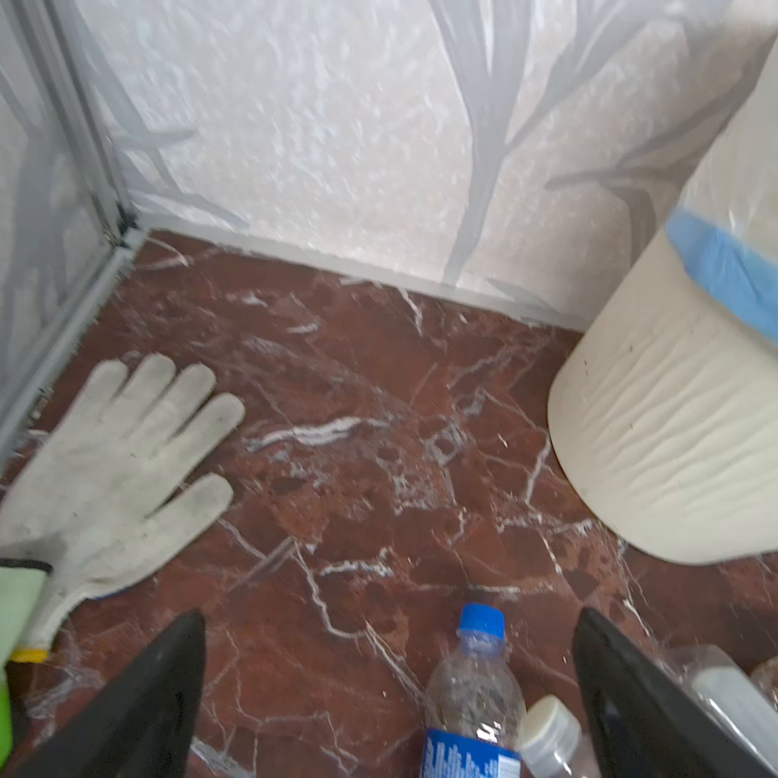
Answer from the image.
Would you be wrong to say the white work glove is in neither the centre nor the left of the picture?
yes
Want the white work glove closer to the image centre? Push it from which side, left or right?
left
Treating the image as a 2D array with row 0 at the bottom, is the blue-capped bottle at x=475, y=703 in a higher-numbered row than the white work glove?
no
